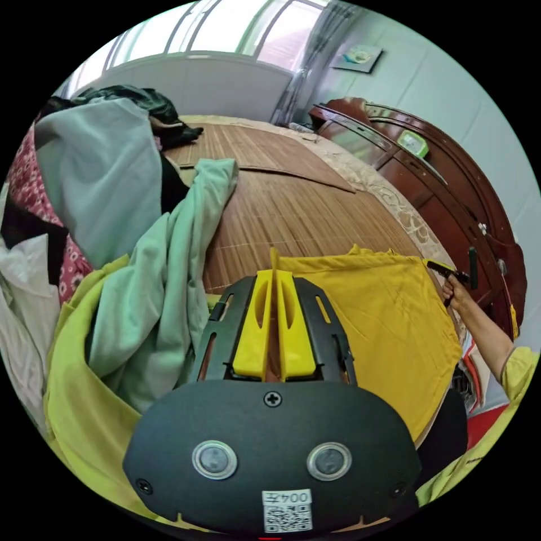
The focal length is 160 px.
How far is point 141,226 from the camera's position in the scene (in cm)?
15.9

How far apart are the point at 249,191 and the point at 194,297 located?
0.974 feet

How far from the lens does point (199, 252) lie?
173 millimetres

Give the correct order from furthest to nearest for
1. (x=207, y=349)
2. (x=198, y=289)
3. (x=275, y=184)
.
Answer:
(x=275, y=184) > (x=198, y=289) > (x=207, y=349)

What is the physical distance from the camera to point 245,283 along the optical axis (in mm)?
105

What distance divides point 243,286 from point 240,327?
0.032m

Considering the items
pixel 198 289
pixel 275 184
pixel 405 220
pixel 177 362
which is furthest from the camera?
pixel 405 220

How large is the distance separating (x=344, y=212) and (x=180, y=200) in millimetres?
454

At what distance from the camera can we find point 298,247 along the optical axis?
297 mm

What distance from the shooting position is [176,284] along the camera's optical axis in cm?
12.8

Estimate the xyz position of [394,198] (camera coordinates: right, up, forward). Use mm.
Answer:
(725, 458, 718)

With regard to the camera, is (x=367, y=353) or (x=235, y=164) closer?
(x=367, y=353)

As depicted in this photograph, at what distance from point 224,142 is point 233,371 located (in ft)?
2.419

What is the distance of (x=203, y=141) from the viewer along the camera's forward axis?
0.451 meters

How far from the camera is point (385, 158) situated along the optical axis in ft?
2.536

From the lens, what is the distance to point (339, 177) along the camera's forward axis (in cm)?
66.4

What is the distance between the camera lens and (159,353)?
0.093m

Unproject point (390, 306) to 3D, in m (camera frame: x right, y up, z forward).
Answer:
(0.257, -0.071, 0.289)

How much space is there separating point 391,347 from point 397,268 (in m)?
0.243

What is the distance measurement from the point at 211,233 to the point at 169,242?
0.077 m

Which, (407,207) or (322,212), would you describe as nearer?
(322,212)

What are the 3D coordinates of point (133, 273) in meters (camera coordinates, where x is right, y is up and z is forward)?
(-0.118, 0.001, 0.101)

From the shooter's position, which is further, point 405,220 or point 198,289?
point 405,220
